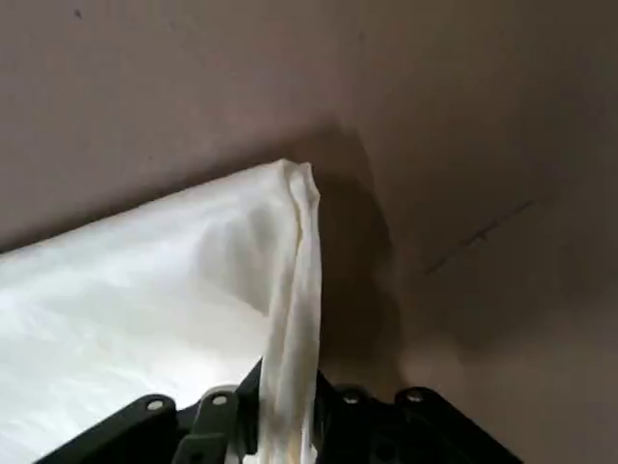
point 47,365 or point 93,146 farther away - Point 47,365.
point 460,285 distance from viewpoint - 122 mm.
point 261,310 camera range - 134 mm.
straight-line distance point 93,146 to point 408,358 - 138 mm.
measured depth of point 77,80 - 122 mm.
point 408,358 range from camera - 139 mm.
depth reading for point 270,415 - 115 mm.
